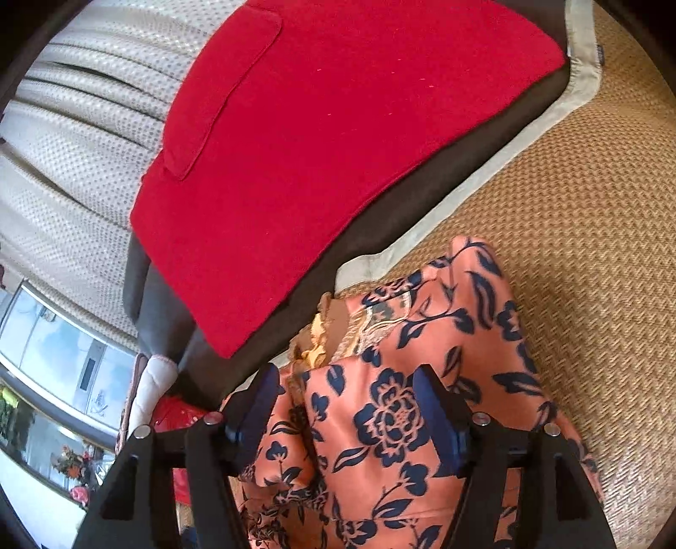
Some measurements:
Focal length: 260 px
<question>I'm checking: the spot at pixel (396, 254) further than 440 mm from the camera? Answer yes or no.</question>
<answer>No.</answer>
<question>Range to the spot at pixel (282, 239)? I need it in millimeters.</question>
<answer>About 435 mm.</answer>
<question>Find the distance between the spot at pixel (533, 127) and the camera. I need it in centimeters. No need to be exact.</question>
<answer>About 19 cm.</answer>
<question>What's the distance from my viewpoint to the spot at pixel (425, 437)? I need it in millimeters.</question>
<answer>About 148 mm.</answer>
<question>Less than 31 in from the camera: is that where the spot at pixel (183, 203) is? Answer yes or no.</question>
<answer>Yes.</answer>
